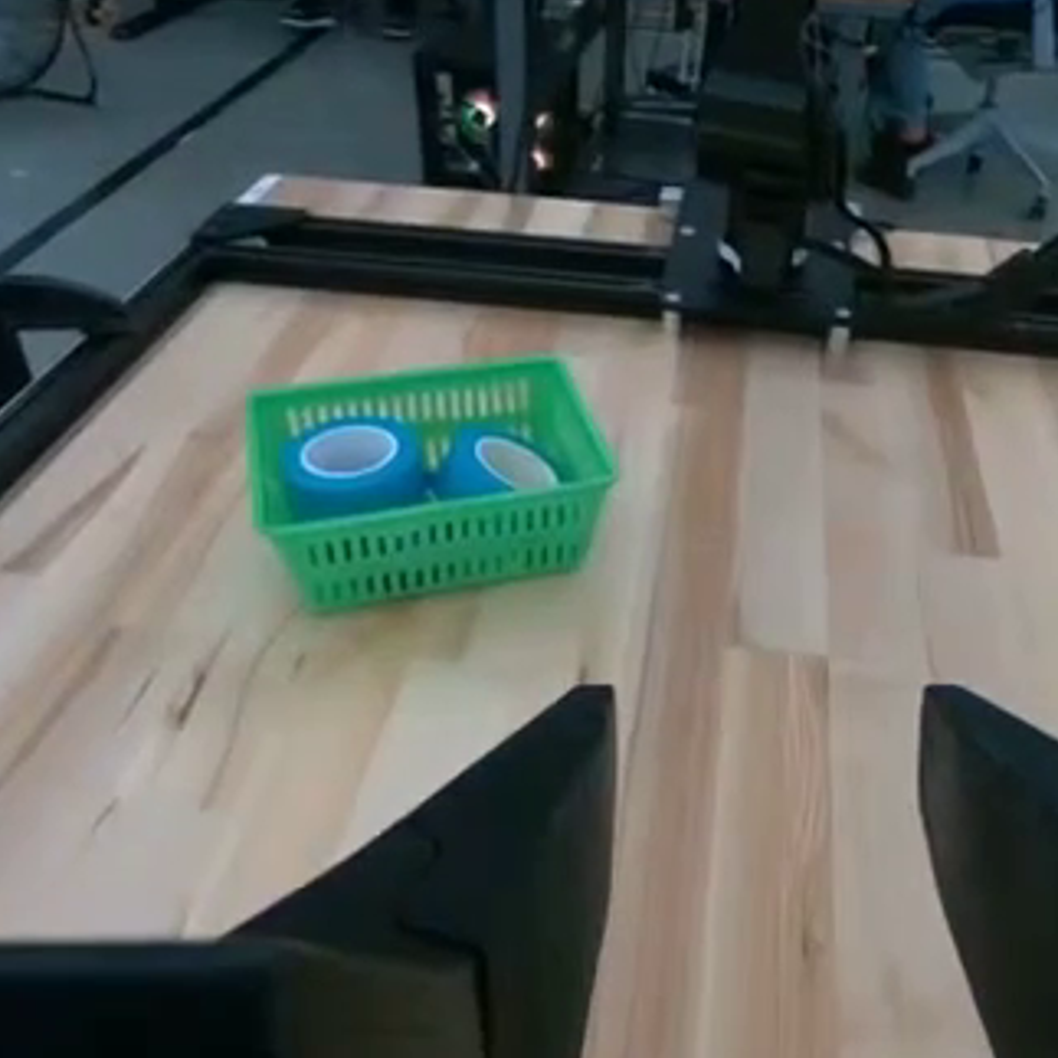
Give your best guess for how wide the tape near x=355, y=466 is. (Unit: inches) The tape near x=355, y=466: about 2.3 inches.
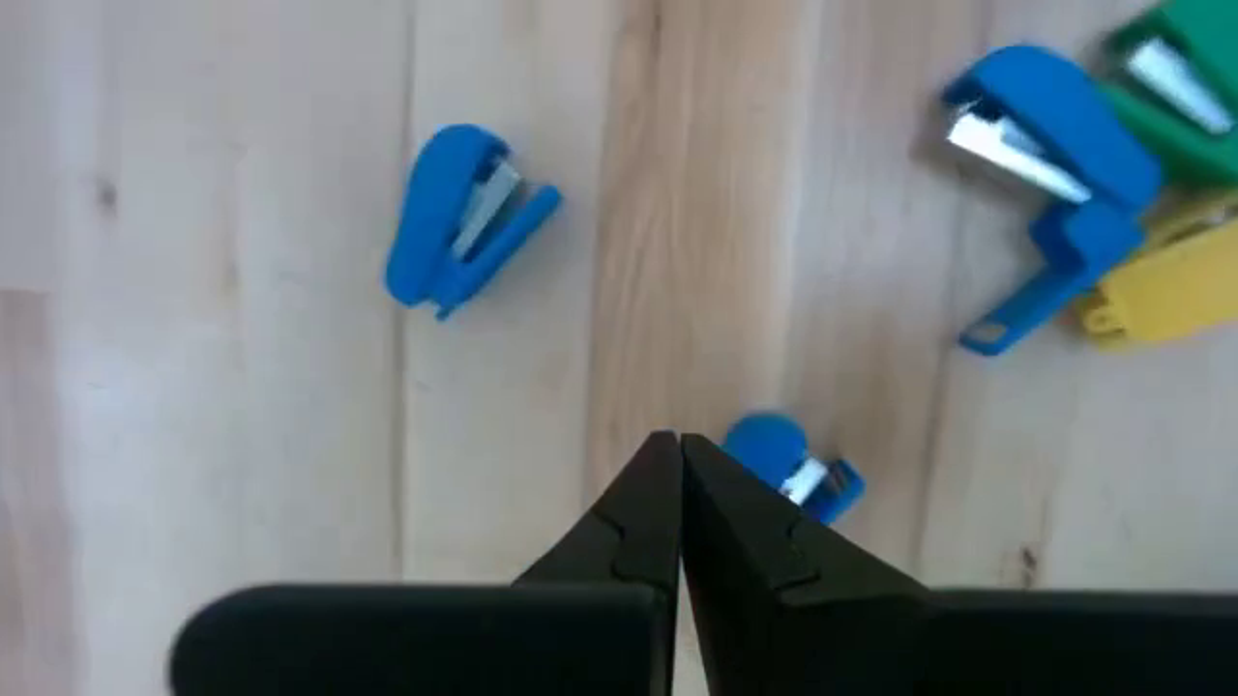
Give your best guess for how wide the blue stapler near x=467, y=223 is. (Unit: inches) The blue stapler near x=467, y=223: about 1.0 inches.
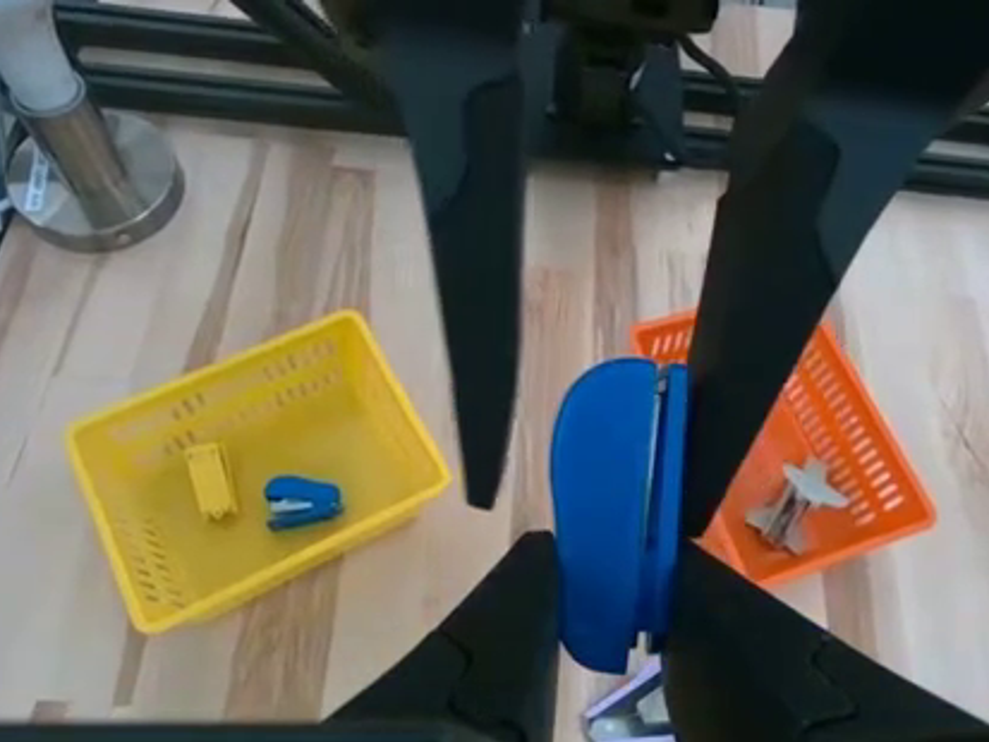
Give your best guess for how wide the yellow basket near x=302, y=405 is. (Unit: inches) The yellow basket near x=302, y=405: about 6.0 inches.
